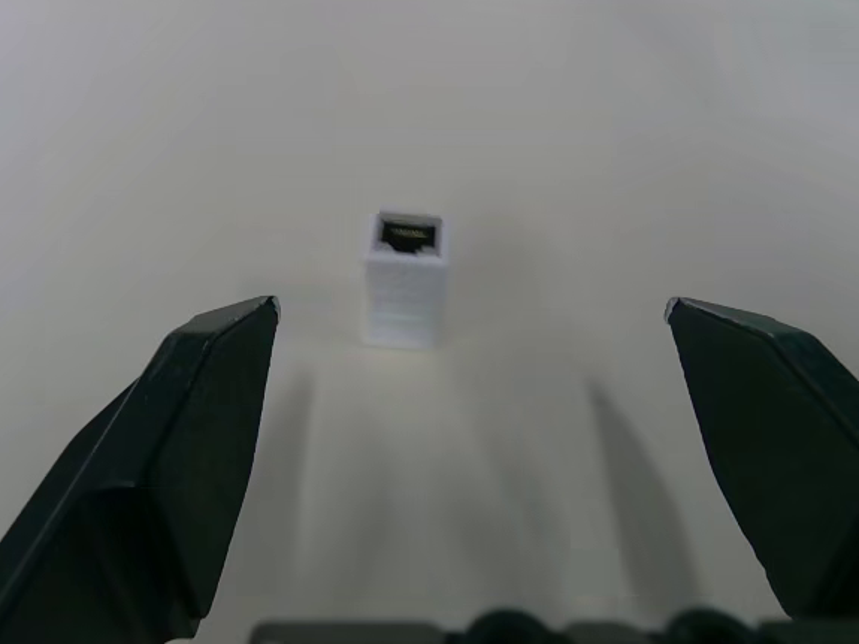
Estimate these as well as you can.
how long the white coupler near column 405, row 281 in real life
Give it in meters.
Looks like 0.035 m.
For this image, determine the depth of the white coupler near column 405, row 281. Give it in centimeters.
The white coupler near column 405, row 281 sits about 14.2 cm away.
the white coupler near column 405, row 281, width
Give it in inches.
About 0.8 in, judging by the image.
